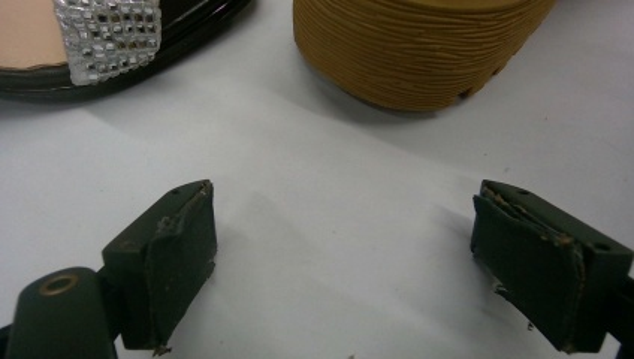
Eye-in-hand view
> What's the depth to the boot sole at x=419, y=45 (metres)?
In this image, the depth of the boot sole at x=419, y=45 is roughly 0.099 metres.
> What's the depth to the point at x=127, y=190 (metres)?
In this image, the depth of the point at x=127, y=190 is roughly 0.113 metres.
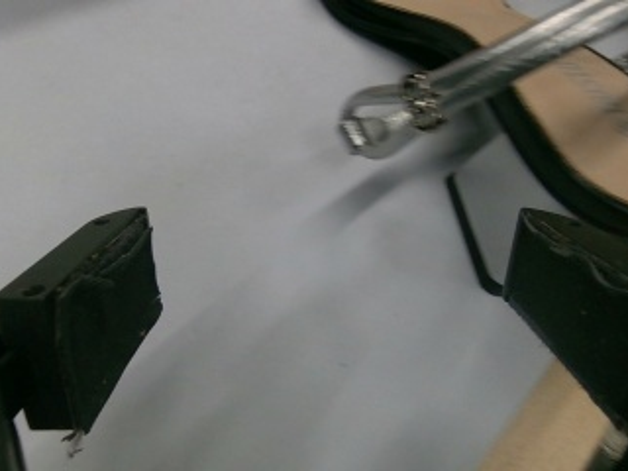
> What's the depth to the point at x=285, y=189 (metres)?
In this image, the depth of the point at x=285, y=189 is roughly 0.153 metres.
> What's the depth to the sandal at x=603, y=118 (metres)?
In this image, the depth of the sandal at x=603, y=118 is roughly 0.119 metres.
